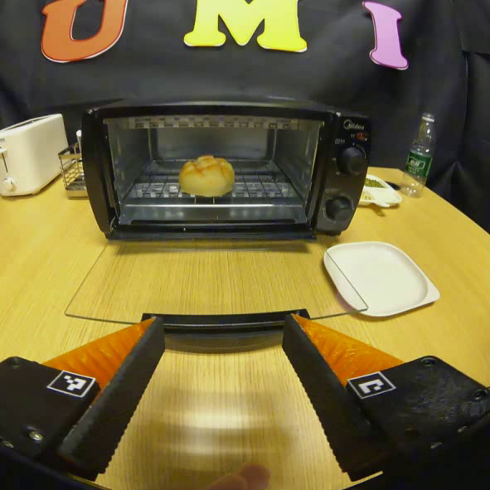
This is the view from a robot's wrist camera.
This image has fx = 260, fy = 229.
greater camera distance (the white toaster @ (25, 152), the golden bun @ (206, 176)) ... white toaster
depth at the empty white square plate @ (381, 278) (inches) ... 10.5
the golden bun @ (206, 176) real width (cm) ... 6.8
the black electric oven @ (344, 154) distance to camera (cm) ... 26.4
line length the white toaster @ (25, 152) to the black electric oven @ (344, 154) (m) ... 0.521
